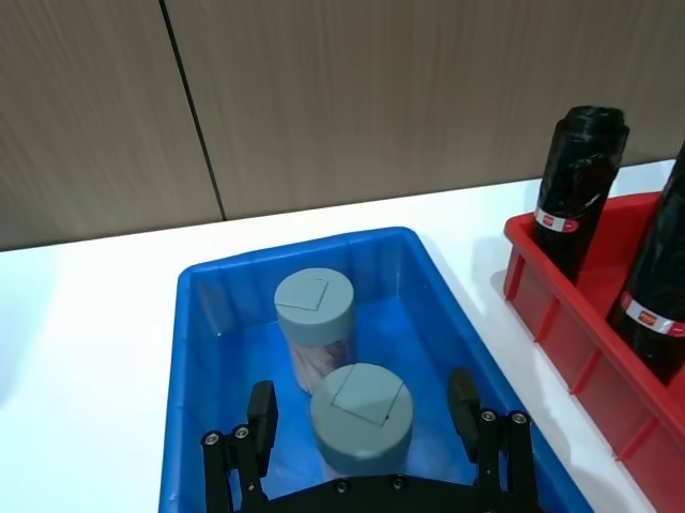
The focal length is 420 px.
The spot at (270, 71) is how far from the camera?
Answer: The z-distance from the camera to the spot at (270, 71) is 39.1 cm.
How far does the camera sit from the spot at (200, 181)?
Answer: The spot at (200, 181) lies at roughly 44.5 cm from the camera.
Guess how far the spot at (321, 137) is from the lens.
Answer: From the viewpoint of this photo, the spot at (321, 137) is 44.0 cm away.
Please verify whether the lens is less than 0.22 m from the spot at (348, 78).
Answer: nope
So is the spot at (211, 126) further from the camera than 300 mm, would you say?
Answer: yep
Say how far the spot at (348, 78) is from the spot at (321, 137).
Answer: The segment joining the spot at (348, 78) and the spot at (321, 137) has a length of 6.5 cm.
